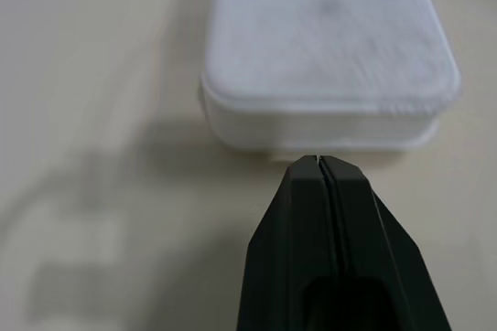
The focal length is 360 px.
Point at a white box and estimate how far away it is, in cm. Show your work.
Pixel: (330, 58)
Edges: (209, 37), (445, 37)
Size in the image = 445 − 209 = 236 px
Physical size ≈ 7.4 cm
Distance from the camera = focal length × physical size ÷ size in the image = 360 × 7.4 ÷ 236 = 11.3 cm
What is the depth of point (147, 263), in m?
0.109
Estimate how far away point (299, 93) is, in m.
0.104
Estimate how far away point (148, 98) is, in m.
0.137
